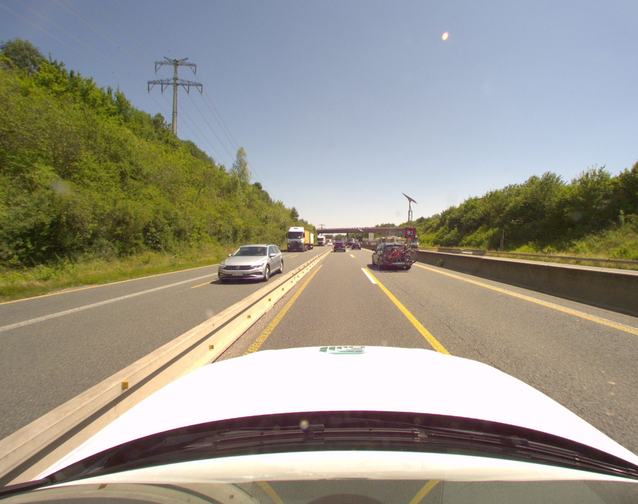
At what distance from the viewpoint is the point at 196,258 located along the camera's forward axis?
20792 mm

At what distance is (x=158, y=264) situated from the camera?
1664 cm

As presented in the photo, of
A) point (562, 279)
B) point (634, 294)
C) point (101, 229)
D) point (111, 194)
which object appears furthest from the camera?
point (111, 194)

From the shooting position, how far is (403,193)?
94.4 ft

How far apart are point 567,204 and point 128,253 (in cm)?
5193

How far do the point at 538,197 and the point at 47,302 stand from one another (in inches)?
2182

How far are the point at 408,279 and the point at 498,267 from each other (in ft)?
11.5

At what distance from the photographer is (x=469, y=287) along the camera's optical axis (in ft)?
29.1

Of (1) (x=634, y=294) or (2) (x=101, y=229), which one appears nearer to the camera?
(1) (x=634, y=294)

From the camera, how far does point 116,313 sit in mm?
6708

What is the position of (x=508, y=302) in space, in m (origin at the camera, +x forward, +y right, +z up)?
(6.64, 4.65, -1.21)

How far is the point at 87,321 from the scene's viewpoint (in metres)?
6.02

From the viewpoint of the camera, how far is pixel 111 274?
12922 millimetres

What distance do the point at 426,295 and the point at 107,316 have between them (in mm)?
7482

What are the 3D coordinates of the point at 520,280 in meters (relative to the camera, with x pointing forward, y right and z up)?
(9.00, 6.78, -0.94)

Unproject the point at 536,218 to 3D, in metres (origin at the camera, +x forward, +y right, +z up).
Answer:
(45.47, 37.37, 5.69)

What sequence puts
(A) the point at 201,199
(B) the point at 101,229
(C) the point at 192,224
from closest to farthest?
1. (B) the point at 101,229
2. (C) the point at 192,224
3. (A) the point at 201,199

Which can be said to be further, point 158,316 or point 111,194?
point 111,194

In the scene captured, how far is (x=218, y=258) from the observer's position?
25.3m

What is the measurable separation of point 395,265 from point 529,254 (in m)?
31.3

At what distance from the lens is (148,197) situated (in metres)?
20.6

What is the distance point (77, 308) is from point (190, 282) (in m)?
4.28

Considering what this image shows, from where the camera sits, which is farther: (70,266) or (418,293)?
(70,266)
